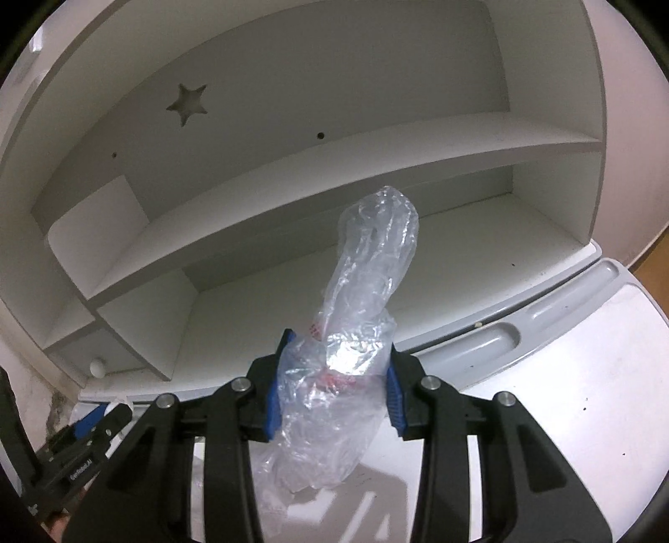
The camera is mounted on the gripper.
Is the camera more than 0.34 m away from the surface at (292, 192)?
no
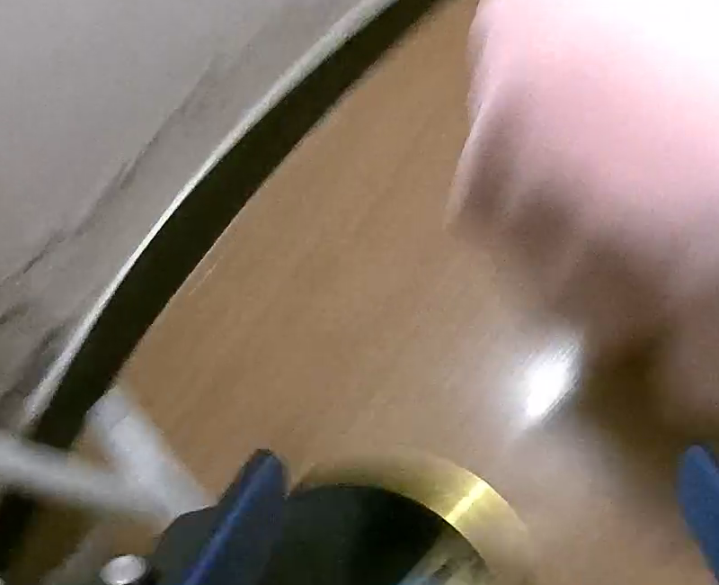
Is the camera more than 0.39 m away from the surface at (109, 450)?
yes
